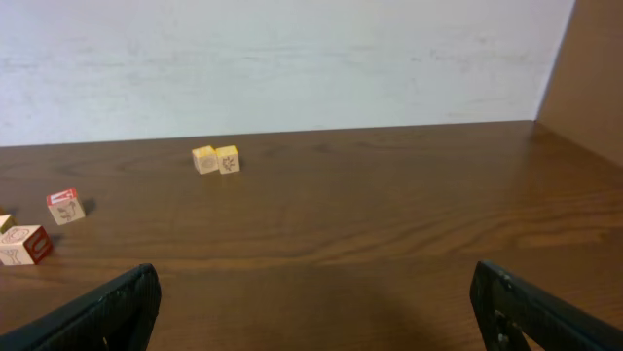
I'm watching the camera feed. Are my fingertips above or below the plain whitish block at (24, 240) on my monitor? below
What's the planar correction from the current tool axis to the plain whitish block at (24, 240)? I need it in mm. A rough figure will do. 285 left; 119 down
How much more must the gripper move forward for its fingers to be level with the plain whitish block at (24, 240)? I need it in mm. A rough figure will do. 183
